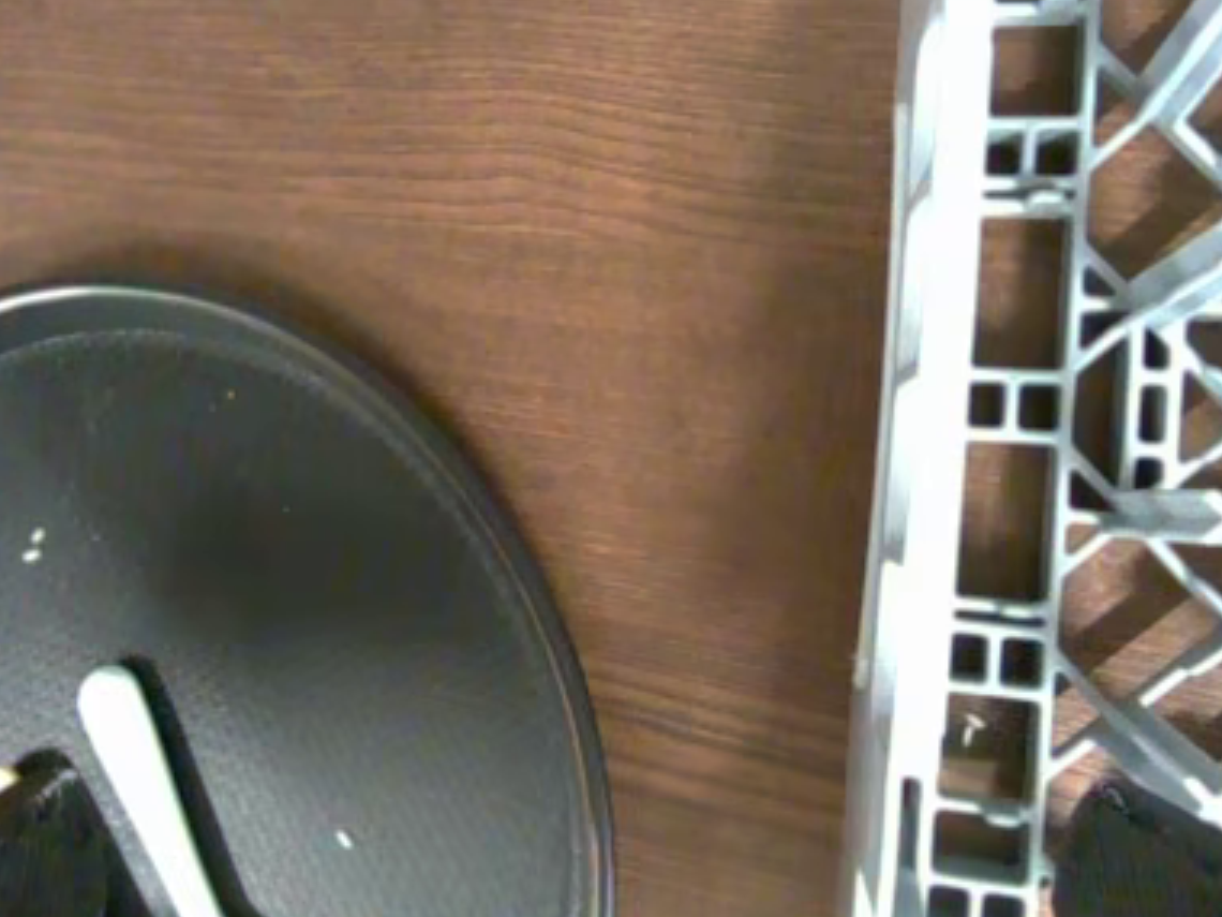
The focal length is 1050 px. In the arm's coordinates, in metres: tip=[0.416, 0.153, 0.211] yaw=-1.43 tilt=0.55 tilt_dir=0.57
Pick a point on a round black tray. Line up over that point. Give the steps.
Round black tray: at (107, 481)
Spot straight below the gripper: (768, 615)
Error right in the image ≈ -0.228 m
Error up in the image ≈ 0.039 m
Image right, in the arm's axes = (cos(yaw), sin(yaw)) = (cos(-1.43), sin(-1.43)) = (0.140, -0.990)
Image up, in the arm's axes = (-sin(yaw), cos(yaw)) = (0.990, 0.140)
Move = error right * image right + error up * image up = -0.228 * (0.140, -0.990) + 0.039 * (0.990, 0.140) = (0.007, 0.231) m
Target = tip + move = (0.416, 0.153) + (0.007, 0.231) = (0.423, 0.384) m
Distance to move = sqrt(0.007^2 + 0.231^2) = 0.231 m
Lined up before the move (within 0.02 m)? 0.231 >= 0.02, so no
